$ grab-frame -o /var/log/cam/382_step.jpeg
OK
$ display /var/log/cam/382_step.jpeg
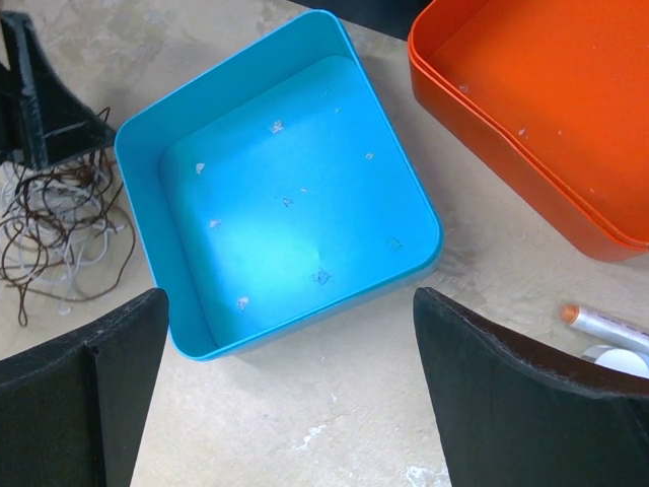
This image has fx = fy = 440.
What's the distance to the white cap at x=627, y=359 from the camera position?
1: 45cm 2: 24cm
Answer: 2: 24cm
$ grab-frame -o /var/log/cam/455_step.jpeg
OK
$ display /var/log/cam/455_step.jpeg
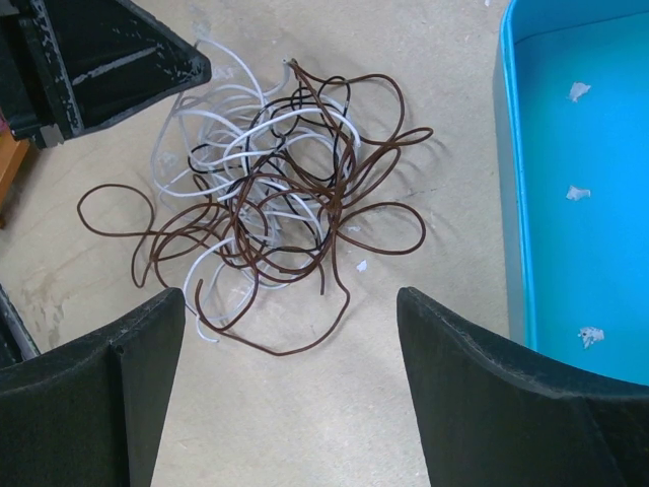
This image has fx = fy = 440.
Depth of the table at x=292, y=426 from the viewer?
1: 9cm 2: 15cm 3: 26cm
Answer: 3: 26cm
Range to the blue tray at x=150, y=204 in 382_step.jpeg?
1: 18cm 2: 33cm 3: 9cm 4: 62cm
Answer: 2: 33cm
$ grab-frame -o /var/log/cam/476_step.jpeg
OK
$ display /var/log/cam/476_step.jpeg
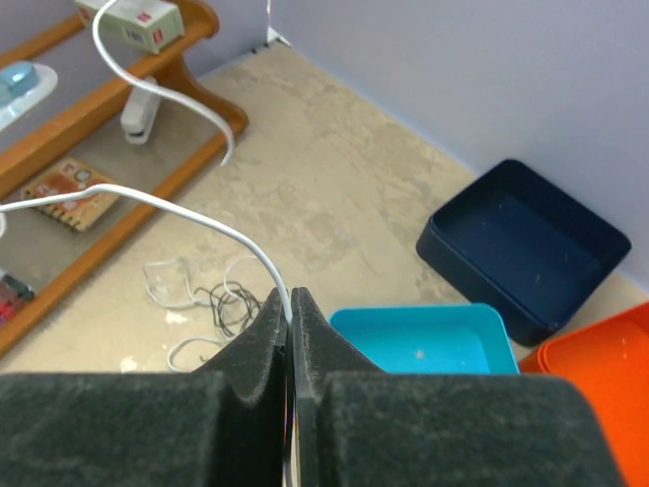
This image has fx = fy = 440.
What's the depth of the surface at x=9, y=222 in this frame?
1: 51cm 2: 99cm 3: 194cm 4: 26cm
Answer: 1: 51cm
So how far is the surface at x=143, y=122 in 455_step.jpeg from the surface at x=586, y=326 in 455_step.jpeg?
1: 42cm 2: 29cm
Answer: 2: 29cm
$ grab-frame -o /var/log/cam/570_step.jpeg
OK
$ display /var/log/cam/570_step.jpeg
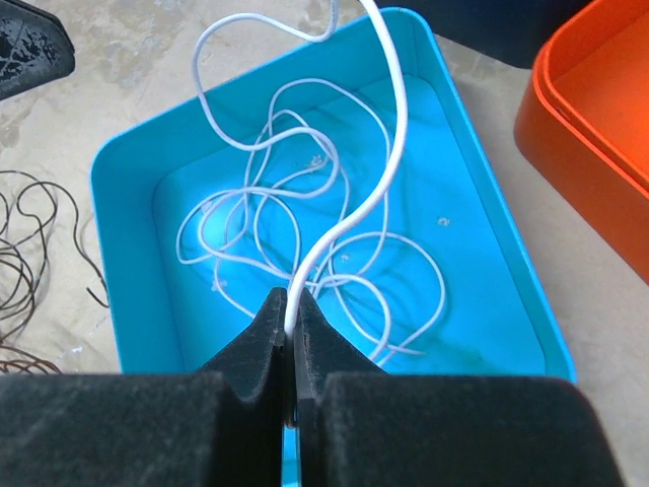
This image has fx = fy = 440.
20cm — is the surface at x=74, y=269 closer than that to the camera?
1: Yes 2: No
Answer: 2: No
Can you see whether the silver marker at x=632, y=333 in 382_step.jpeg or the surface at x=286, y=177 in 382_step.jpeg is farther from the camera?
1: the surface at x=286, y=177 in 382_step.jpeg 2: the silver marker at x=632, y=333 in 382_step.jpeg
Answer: 1: the surface at x=286, y=177 in 382_step.jpeg
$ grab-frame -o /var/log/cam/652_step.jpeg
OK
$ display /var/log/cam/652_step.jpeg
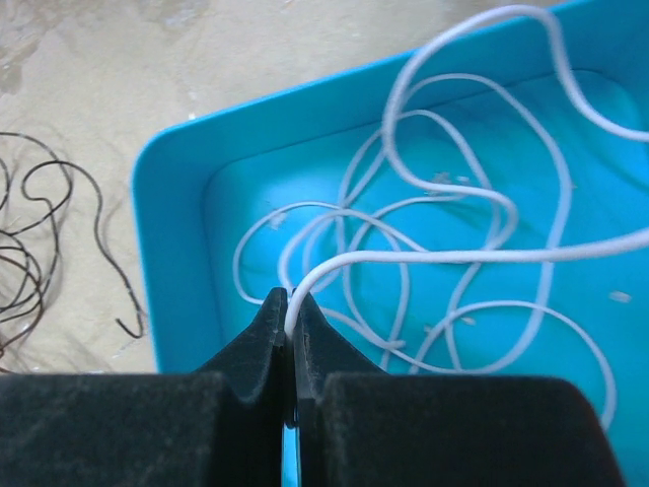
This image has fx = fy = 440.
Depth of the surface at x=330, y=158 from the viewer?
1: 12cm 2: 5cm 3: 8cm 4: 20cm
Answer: 4: 20cm
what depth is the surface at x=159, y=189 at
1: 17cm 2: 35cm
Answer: 1: 17cm
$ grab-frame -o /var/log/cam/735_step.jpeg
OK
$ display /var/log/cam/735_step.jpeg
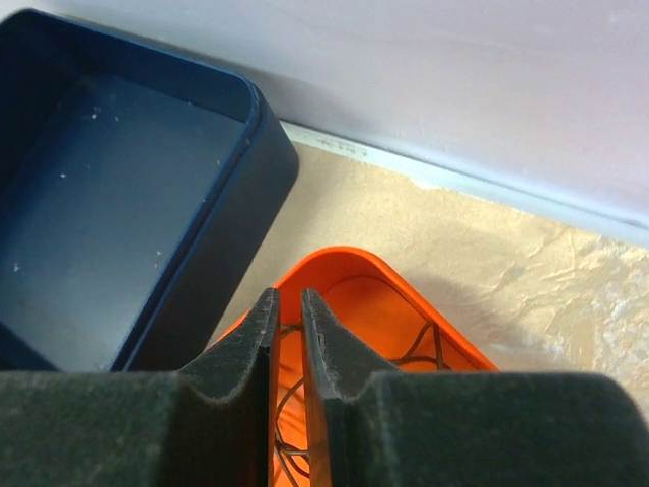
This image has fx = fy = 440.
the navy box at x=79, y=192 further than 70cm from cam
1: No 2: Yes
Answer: 1: No
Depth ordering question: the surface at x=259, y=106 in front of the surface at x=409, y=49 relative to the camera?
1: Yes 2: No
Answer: 2: No
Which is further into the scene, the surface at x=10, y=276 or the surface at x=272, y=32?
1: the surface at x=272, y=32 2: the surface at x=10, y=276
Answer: 2: the surface at x=10, y=276
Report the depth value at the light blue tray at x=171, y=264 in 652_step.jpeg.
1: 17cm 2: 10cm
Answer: 1: 17cm
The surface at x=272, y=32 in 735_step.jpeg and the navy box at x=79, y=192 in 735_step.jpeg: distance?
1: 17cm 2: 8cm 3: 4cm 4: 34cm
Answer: 1: 17cm
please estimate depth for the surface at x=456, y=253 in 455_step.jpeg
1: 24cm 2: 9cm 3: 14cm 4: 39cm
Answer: 1: 24cm
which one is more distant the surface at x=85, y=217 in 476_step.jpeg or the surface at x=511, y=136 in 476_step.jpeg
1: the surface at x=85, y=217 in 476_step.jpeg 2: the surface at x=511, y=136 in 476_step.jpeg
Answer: 2: the surface at x=511, y=136 in 476_step.jpeg
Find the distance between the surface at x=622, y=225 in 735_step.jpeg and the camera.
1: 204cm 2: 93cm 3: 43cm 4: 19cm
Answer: 4: 19cm
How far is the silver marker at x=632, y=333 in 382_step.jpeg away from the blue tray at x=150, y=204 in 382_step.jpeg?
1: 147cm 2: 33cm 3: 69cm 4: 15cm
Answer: 2: 33cm
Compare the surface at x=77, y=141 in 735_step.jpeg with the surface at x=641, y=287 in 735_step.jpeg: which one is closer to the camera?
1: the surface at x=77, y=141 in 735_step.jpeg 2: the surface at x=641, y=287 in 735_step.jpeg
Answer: 2: the surface at x=641, y=287 in 735_step.jpeg
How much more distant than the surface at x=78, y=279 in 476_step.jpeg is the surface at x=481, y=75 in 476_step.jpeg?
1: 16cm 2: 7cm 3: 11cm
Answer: 3: 11cm
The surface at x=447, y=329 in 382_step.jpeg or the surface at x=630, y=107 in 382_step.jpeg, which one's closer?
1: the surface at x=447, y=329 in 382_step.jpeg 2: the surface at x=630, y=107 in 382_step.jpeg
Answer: 1: the surface at x=447, y=329 in 382_step.jpeg
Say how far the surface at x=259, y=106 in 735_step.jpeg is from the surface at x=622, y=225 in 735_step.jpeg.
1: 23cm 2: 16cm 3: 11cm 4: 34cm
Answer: 2: 16cm
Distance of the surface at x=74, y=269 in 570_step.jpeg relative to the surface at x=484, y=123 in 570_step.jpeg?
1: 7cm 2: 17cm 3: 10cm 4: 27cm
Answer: 4: 27cm
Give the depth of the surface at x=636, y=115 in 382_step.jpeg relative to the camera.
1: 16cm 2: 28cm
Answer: 2: 28cm
